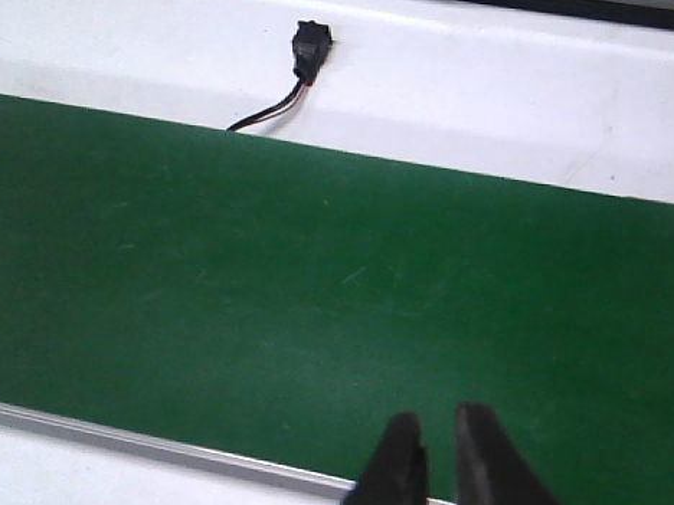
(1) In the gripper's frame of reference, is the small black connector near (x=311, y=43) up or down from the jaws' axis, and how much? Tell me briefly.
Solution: The gripper should go 48 mm up.
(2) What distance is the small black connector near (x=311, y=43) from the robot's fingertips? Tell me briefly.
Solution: 379 mm in a straight line.
